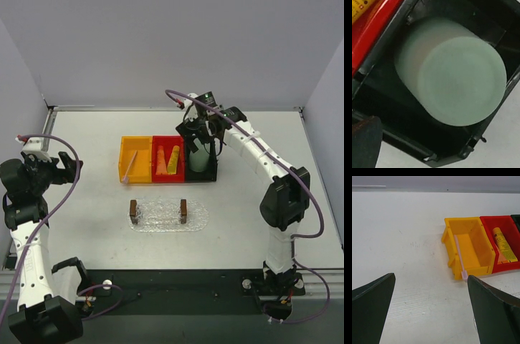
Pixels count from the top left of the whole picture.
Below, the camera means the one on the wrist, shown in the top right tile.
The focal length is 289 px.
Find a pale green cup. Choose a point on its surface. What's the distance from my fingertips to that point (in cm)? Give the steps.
Where the fingertips would meet: pixel (467, 123), depth ≈ 14.9 cm
Pale green cup: pixel (453, 71), depth ≈ 18.4 cm
Ahead = object depth - fingertip depth = 18.4 - 14.9 = 3.5 cm
Right of the fingertips ≈ -1.0 cm
Down from the fingertips ≈ -2.9 cm
Total distance = √(ahead² + right² + down²) = √(3.5² + (-1.0)² + (-2.9)²) = 4.7 cm
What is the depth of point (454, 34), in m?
0.193
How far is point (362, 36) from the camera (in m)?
0.217
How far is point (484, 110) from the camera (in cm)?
19.5
